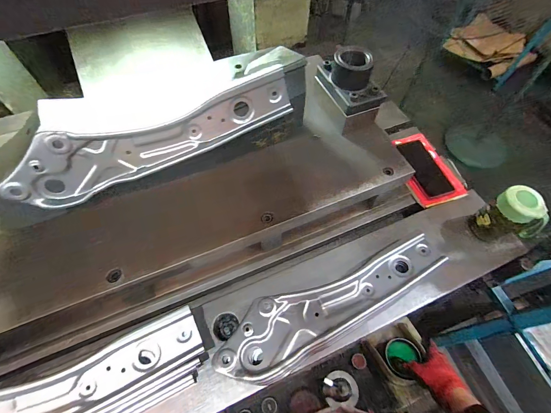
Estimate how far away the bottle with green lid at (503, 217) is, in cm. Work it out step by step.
Endpoints: (468, 220), (549, 220)
Actual size ≈ 15.7 cm
Apparent size = 549 − 468 = 81 px
Focal length ≈ 290 px
Depth = focal length × actual size / apparent size = 290 × 15.7 / 81 = 56.2 cm
